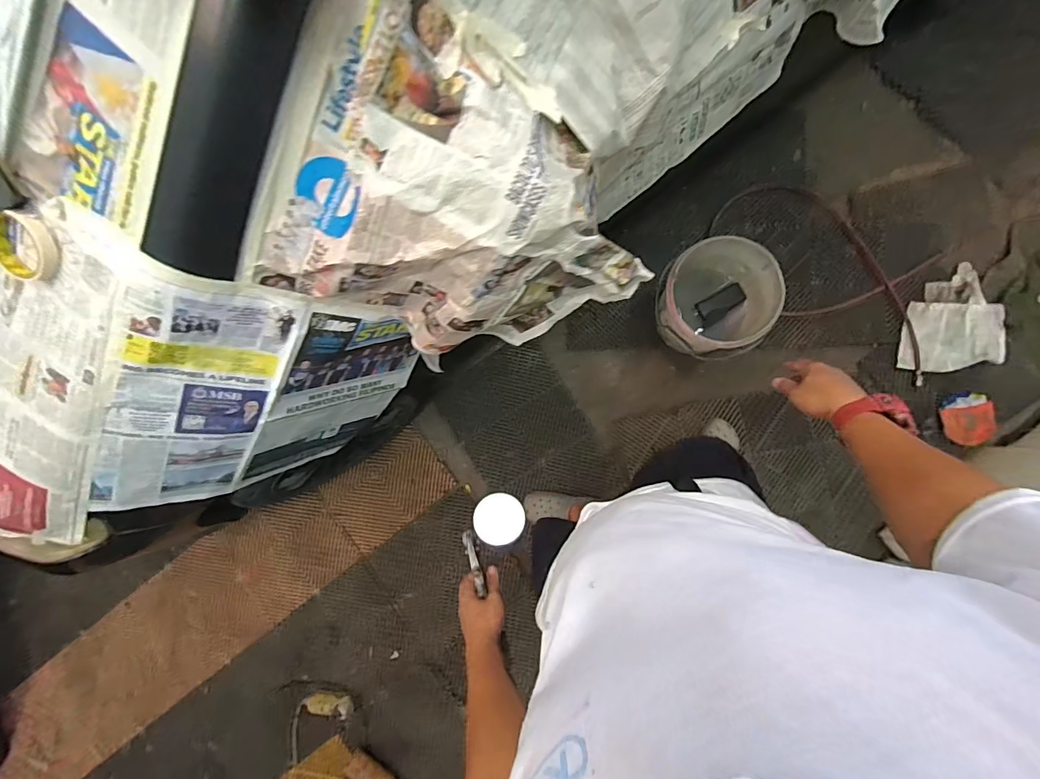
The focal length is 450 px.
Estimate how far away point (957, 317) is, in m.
1.391
